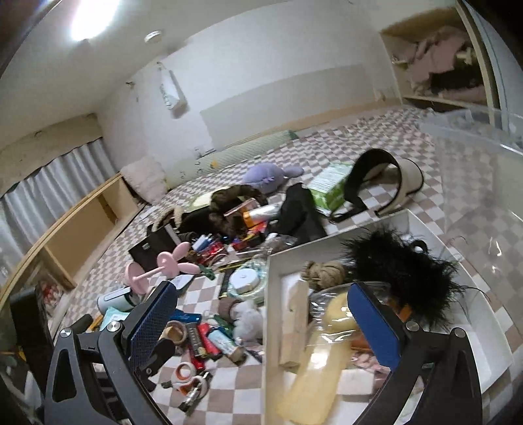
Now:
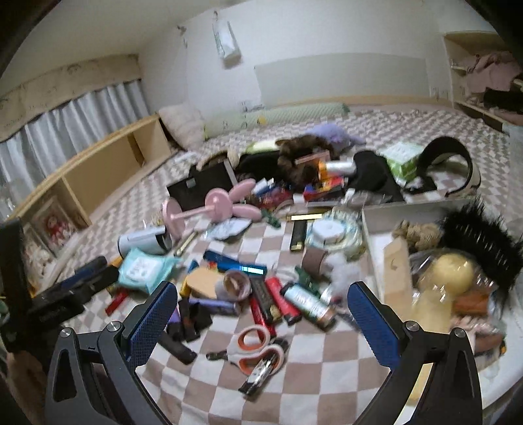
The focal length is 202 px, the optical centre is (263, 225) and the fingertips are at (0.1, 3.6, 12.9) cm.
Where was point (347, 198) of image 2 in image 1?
[264, 245]
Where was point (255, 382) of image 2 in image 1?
[186, 402]
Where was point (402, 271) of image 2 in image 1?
[295, 314]
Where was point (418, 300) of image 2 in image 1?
[311, 339]
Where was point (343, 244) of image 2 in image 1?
[256, 290]
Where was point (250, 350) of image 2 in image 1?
[184, 379]
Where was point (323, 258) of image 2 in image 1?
[231, 308]
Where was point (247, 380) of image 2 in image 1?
[183, 401]
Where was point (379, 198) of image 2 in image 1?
[291, 240]
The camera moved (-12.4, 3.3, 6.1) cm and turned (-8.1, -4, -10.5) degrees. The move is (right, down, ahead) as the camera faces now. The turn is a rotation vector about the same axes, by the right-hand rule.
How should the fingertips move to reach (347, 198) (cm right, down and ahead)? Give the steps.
In image 1: (264, 245)
Lens distortion: too large to triangulate
Estimated depth: about 33.5 cm
Right of the camera: about 15.0 cm
Down from the camera: about -4.7 cm
From the fingertips = (right, down, depth) - fingertips = (15.0, -4.7, 33.5) - (0.1, 3.6, 12.9) = (14.9, -8.3, 20.6) cm
If I closed now, would that point be between the fingertips? no
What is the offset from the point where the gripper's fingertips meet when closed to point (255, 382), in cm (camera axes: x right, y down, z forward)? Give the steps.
In image 1: (186, 402)
Lens distortion: too large to triangulate
Estimated depth: about 16.1 cm
Right of the camera: about -0.8 cm
Down from the camera: about 16.1 cm
From the fingertips = (right, down, depth) - fingertips = (-0.8, 16.1, 16.1) - (0.1, 3.6, 12.9) = (-0.9, 12.5, 3.2) cm
If I closed now, would that point be between the fingertips? no
